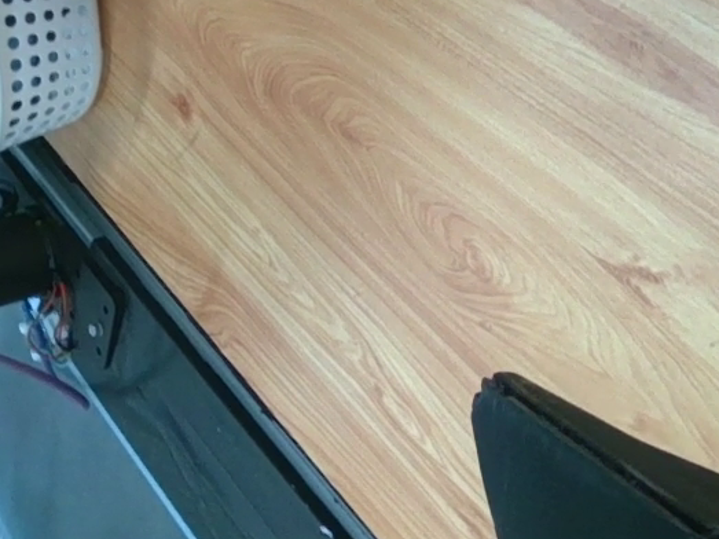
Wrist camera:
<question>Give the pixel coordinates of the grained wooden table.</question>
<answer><633, 99></answer>
